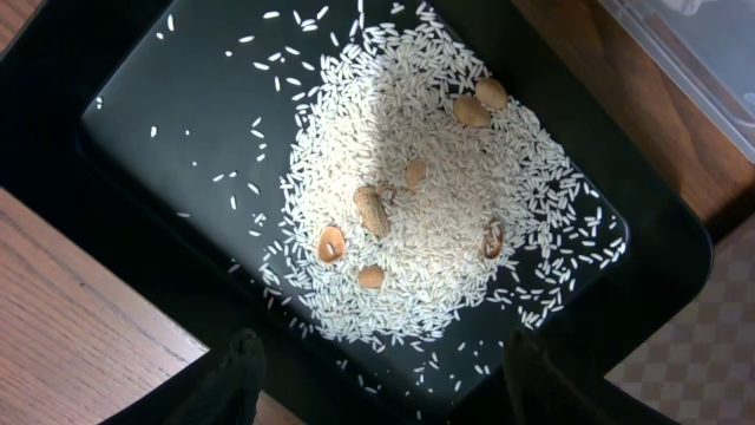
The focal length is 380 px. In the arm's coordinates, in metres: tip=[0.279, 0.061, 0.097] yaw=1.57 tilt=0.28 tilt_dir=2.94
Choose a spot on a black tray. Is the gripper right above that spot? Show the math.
Black tray: pixel (654, 281)
Going straight down, the gripper lands at: (367, 241)
Error right in the image ≈ 0.142 m
Error up in the image ≈ -0.016 m
Image right, in the arm's axes = (cos(yaw), sin(yaw)) = (cos(1.57), sin(1.57)) = (0.001, 1.000)
Image up, in the arm's axes = (-sin(yaw), cos(yaw)) = (-1.000, 0.001)
Move = error right × image right + error up × image up = 0.142 × (0.001, 1.000) + (-0.016) × (-1.000, 0.001) = (0.016, 0.142) m
Target = tip + move = (0.279, 0.061) + (0.016, 0.142) = (0.295, 0.203) m
Length of the move = √(0.016² + 0.142²) = 0.143 m
Lined up (within 0.02 m)? 0.143 ≥ 0.02, so no
